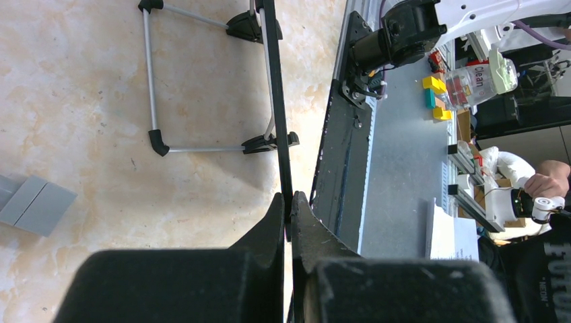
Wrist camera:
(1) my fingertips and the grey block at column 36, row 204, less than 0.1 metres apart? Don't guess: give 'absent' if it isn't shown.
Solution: no
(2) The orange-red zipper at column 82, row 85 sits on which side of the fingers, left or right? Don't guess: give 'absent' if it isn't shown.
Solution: absent
